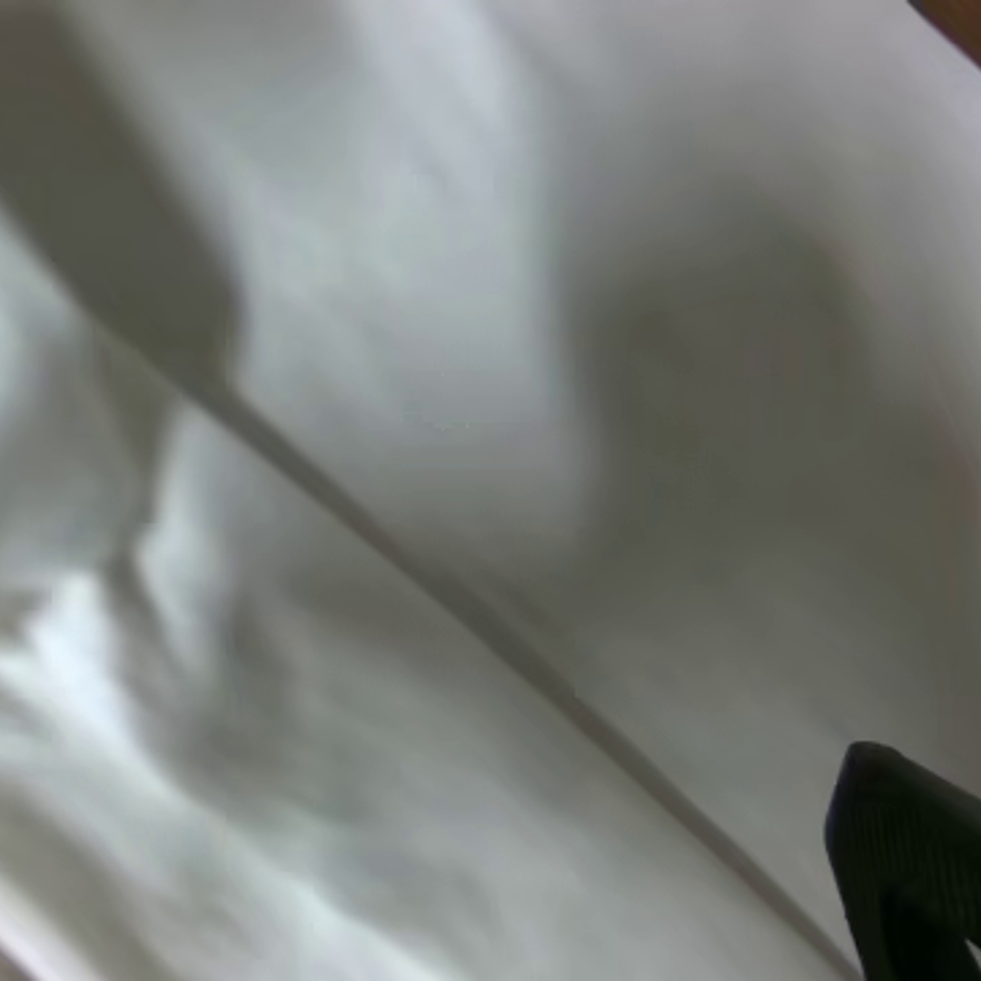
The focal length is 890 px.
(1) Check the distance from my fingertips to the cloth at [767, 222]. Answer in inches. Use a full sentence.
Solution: The cloth sits 7 inches from the gripper's fingertips.
